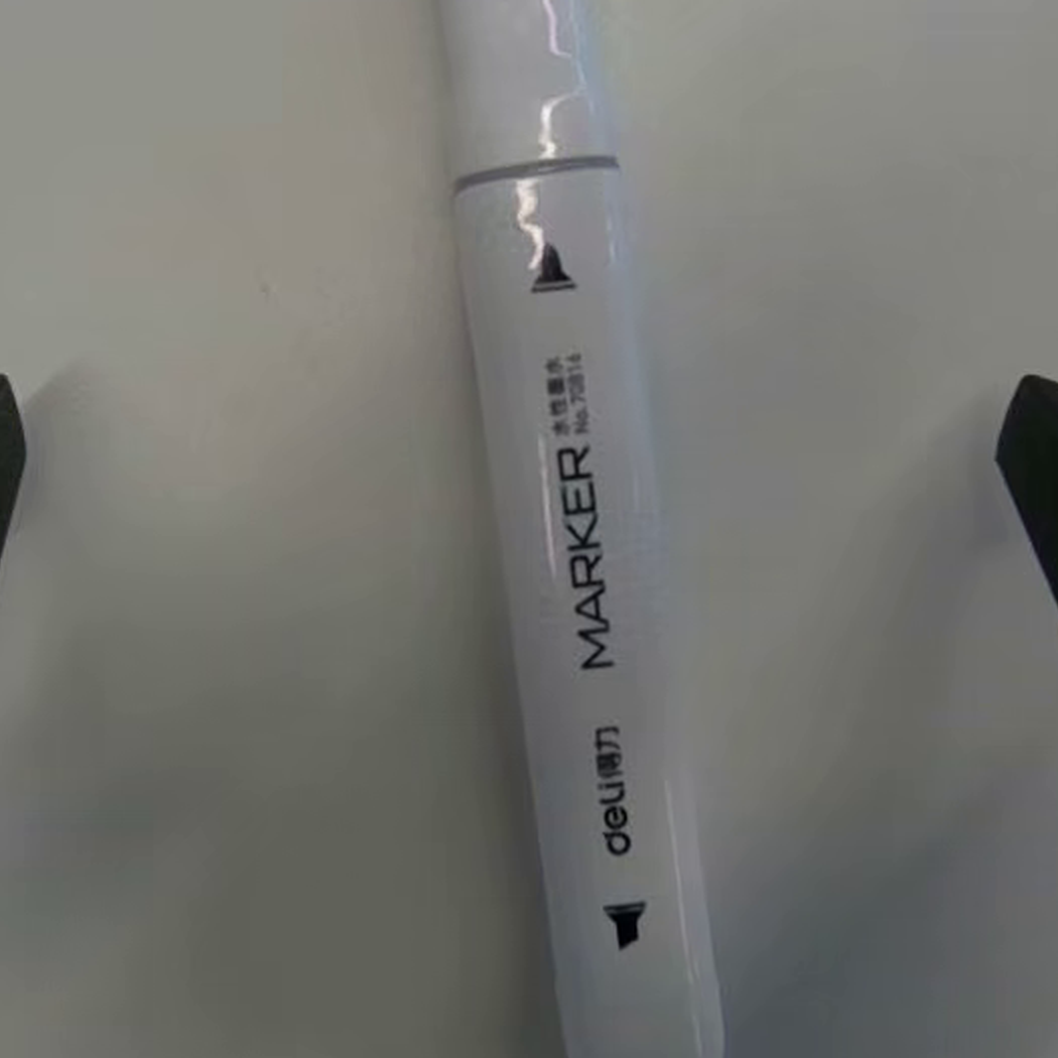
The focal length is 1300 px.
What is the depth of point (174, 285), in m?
0.13
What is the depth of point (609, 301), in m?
0.12
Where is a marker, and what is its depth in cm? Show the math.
Pixel: (533, 156)
Endpoints: (493, 480), (651, 461)
Size in the image = √((651 − 493)² + (480 − 461)²) = 159 px
Real size ≈ 1.5 cm
Depth = focal length × real size / size in the image = 1300 × 1.5 / 159 = 12.3 cm
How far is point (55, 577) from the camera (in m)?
0.14
